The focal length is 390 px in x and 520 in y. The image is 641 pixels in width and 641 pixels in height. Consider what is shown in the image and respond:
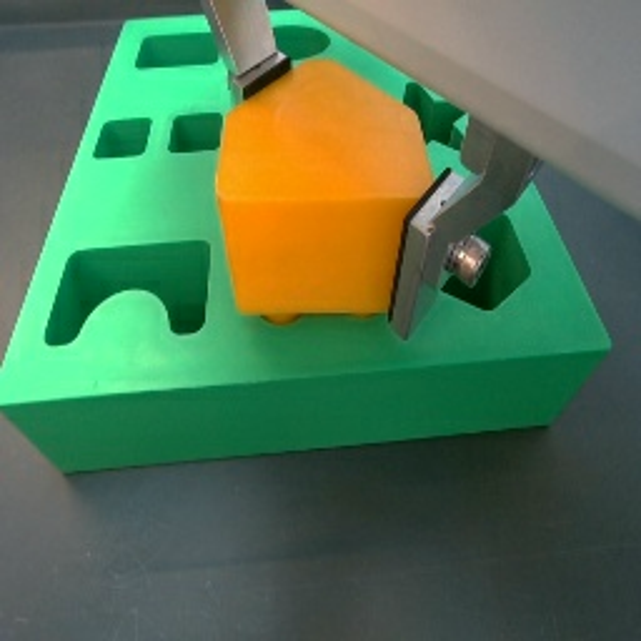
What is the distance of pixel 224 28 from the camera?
120 mm

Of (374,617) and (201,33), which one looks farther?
(201,33)

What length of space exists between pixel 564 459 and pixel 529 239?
7.7cm

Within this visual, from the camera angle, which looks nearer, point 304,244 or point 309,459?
point 304,244

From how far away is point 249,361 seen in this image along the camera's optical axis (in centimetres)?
14.1

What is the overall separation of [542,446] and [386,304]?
108 mm

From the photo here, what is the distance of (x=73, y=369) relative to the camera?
0.463 feet

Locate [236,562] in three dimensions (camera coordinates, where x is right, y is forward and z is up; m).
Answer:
(-0.031, 0.156, -0.073)

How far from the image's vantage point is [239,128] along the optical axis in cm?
11.9

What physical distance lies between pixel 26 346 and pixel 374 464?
14.4cm

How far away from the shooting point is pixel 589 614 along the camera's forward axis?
0.486ft

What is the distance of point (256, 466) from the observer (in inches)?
6.87

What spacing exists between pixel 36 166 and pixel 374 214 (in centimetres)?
27.9

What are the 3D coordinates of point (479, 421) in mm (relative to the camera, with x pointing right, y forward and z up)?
(74, 173, -34)

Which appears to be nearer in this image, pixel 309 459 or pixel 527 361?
pixel 527 361

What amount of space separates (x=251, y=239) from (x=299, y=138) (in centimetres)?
2.7

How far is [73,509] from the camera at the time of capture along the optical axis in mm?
166

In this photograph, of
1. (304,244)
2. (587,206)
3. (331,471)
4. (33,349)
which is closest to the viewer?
(304,244)

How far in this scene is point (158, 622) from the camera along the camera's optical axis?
147mm

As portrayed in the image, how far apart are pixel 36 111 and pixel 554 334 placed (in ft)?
1.225

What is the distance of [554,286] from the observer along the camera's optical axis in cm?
15.8

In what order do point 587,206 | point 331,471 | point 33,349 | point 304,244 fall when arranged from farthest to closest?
point 587,206
point 331,471
point 33,349
point 304,244

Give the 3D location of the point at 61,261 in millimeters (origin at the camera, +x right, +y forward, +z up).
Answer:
(-107, 165, 19)
